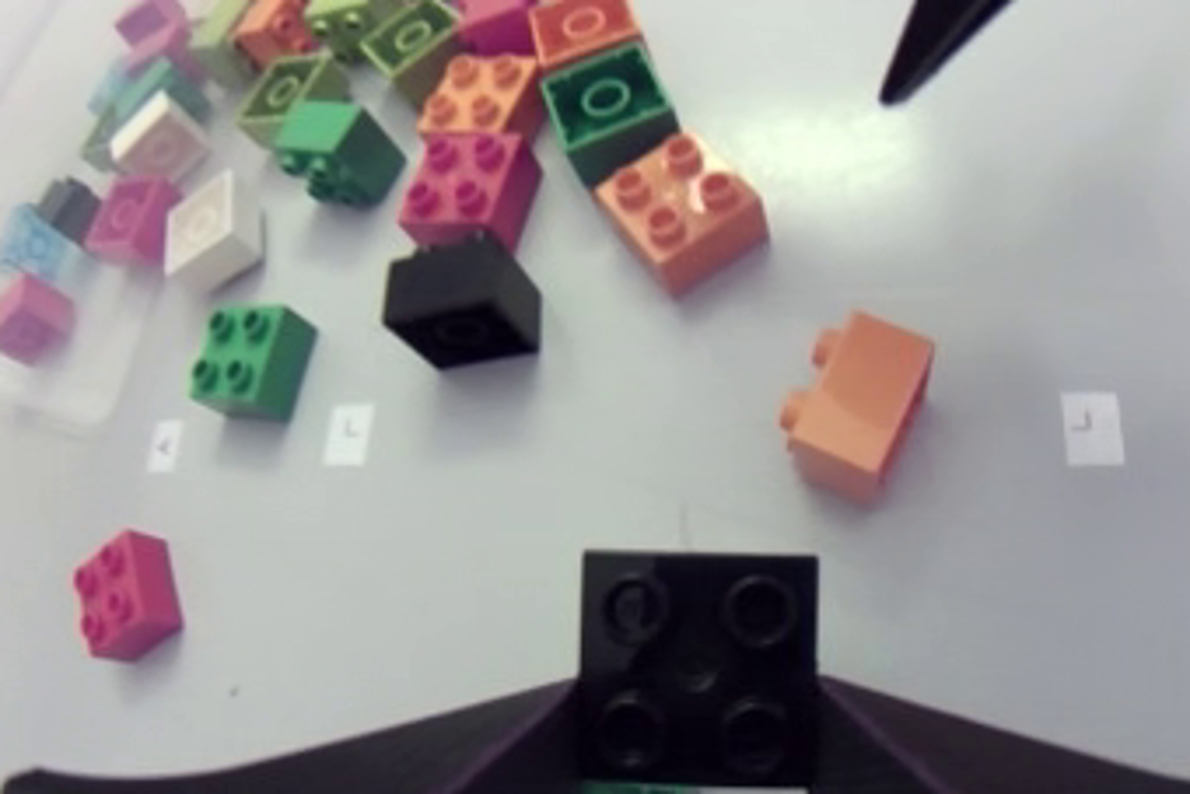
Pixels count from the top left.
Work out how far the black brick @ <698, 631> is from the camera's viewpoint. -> Around 10.8 cm
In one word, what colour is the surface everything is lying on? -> Grey
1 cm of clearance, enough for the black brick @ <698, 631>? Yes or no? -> No
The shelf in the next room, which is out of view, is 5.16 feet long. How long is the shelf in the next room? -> The shelf in the next room is 5.16 feet long.
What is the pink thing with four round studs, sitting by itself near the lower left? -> A pink toy building brick
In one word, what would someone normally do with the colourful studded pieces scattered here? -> Building
